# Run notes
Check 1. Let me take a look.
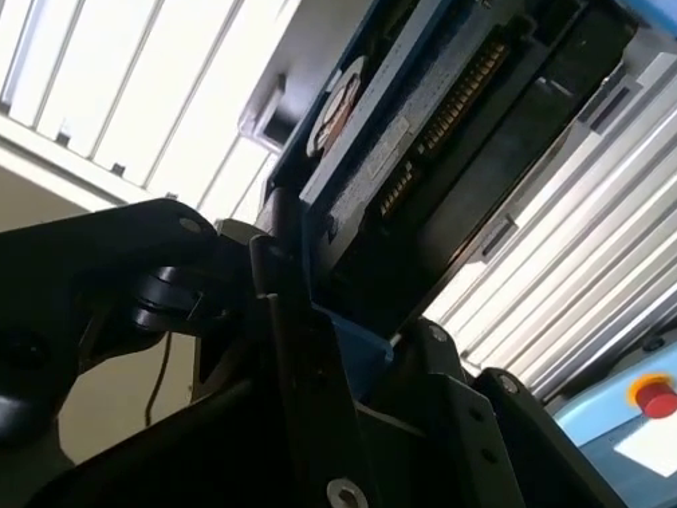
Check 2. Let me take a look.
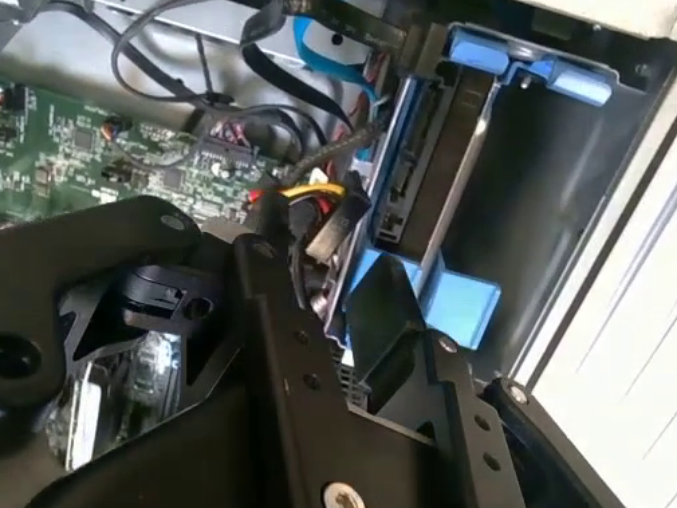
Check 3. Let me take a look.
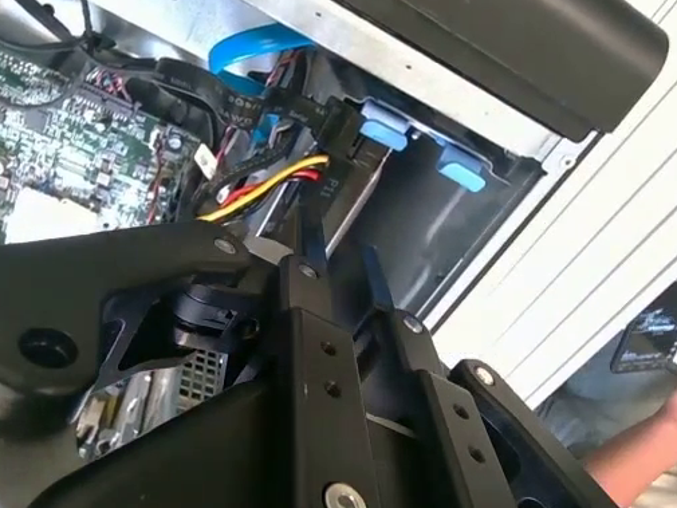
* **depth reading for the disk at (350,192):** 7.3 inches
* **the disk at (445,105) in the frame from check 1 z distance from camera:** 4.6 inches
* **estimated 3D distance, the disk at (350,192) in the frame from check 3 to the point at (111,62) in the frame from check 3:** 6.5 inches
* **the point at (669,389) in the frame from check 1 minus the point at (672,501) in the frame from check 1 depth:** -4.0 inches
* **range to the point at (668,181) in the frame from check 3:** 15.6 inches
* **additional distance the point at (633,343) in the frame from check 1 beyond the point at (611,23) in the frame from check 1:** 14.3 inches
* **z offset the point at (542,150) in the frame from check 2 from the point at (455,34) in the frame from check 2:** 3.0 inches
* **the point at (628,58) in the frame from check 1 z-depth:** 13.4 inches
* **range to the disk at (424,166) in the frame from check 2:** 7.0 inches
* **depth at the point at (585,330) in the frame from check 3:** 18.8 inches
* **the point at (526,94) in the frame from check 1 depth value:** 4.4 inches
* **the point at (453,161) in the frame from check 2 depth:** 6.9 inches
